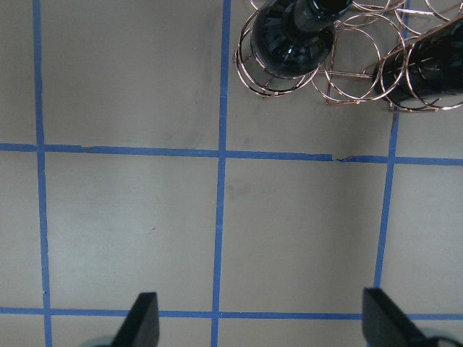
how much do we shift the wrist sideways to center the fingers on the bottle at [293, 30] 3.4 cm right
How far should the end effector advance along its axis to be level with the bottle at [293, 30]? 11.2 cm
